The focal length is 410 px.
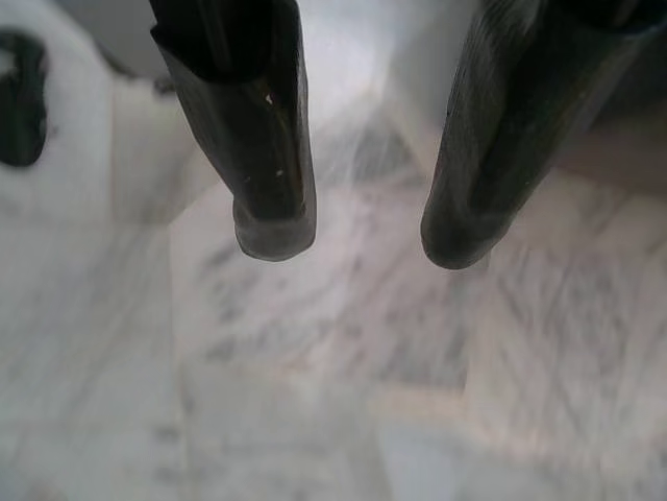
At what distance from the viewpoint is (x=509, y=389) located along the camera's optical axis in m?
0.755

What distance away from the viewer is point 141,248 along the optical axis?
0.634m

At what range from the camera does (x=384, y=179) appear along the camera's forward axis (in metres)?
0.686

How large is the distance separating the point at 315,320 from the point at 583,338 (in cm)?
51.7

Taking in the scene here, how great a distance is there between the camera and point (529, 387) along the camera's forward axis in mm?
763

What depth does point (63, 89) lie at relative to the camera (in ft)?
1.948

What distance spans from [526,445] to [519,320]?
0.246m

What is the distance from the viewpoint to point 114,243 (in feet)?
2.057

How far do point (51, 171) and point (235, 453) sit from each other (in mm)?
528

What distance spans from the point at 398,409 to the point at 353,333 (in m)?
0.162

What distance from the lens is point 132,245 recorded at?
2.072ft

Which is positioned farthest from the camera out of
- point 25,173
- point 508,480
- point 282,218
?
point 508,480

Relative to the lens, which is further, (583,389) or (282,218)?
(583,389)

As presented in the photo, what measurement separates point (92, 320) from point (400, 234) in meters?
0.511

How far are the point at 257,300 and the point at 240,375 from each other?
0.128 meters

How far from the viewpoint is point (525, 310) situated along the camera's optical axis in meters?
0.748

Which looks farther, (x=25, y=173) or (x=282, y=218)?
(x=25, y=173)

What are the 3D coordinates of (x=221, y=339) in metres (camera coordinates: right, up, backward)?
(-0.186, -0.138, -0.667)

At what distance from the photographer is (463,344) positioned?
2.397 ft

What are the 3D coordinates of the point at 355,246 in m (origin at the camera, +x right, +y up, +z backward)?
(0.033, 0.013, -0.688)

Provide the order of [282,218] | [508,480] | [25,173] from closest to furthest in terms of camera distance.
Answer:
[282,218] → [25,173] → [508,480]

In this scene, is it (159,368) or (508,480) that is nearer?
(159,368)

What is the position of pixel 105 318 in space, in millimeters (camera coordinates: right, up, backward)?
(-359, -100, -636)
